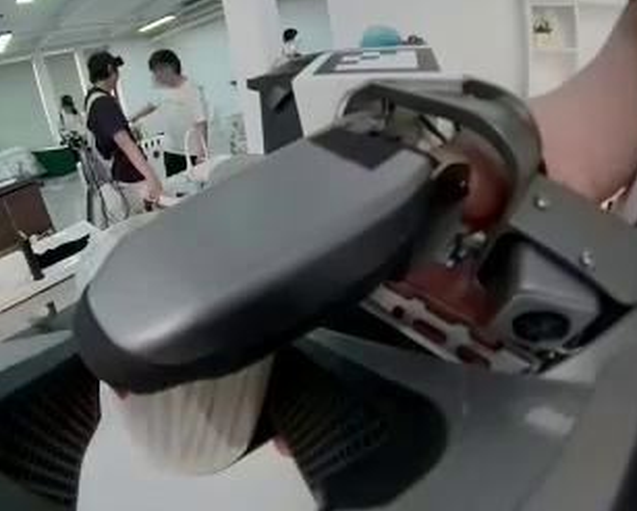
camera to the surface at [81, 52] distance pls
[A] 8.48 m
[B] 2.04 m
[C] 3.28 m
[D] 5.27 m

[C] 3.28 m

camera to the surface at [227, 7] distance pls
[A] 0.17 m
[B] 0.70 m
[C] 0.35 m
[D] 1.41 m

[D] 1.41 m

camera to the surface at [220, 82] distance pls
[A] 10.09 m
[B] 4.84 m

[B] 4.84 m

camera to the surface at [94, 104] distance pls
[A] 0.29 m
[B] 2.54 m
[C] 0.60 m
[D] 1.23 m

[D] 1.23 m

